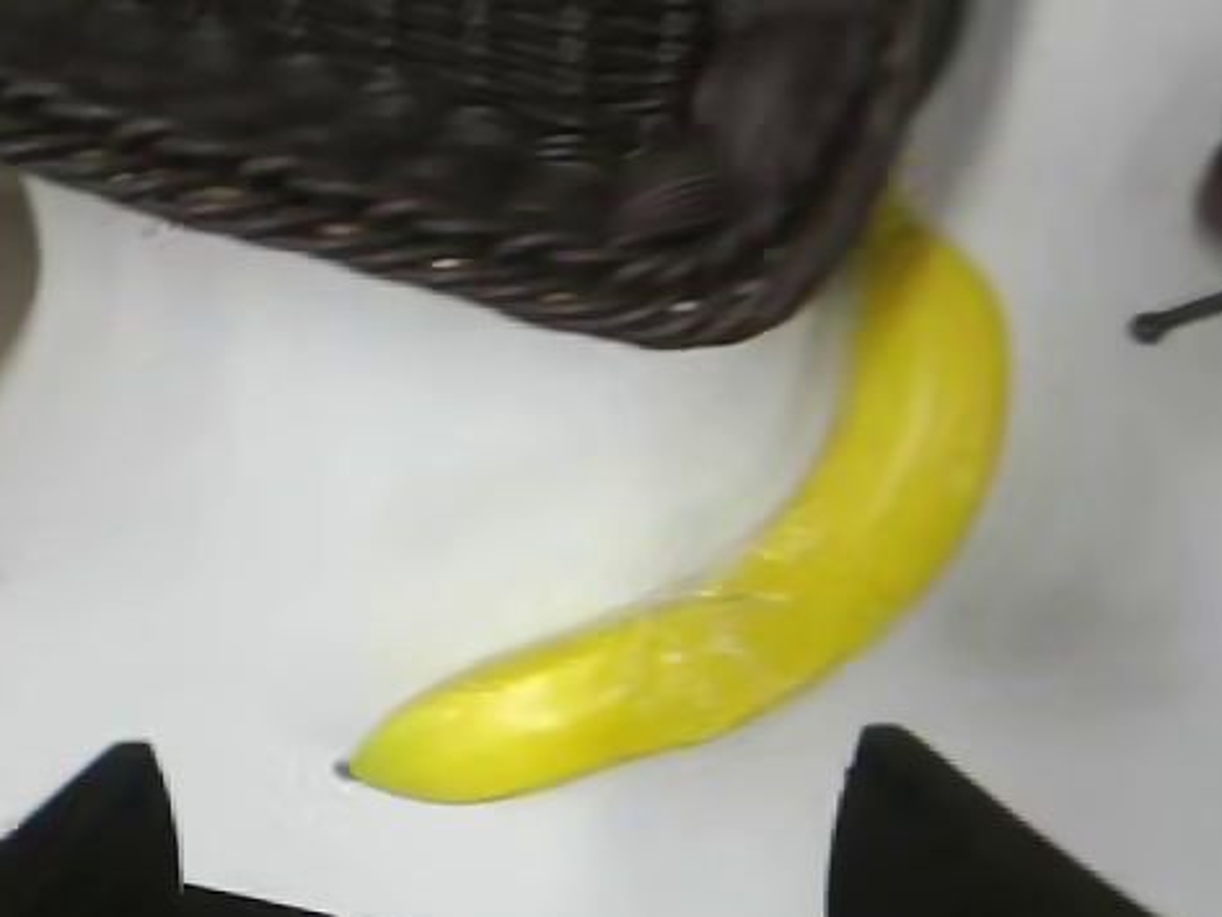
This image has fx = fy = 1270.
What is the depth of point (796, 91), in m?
0.208
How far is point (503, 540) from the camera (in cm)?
29.8
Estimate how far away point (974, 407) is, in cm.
24.6
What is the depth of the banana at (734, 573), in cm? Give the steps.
Physical span ≈ 14.5 cm
Edge pixels: (522, 791), (998, 304)
Span in pixels = √((998 - 522)² + (791 - 304)²) = 681 px
Distance from the camera = focal length × physical span / span in pixels = 1270 × 14.5 / 681 = 27.0 cm
